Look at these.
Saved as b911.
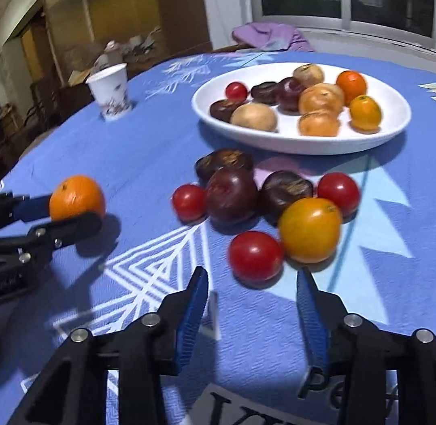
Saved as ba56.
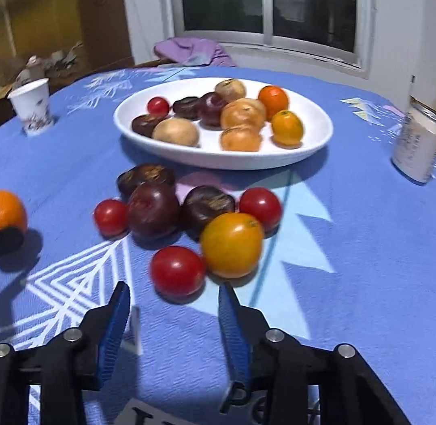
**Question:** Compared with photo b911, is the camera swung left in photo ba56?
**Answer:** no

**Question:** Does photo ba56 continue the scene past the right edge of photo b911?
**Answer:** yes

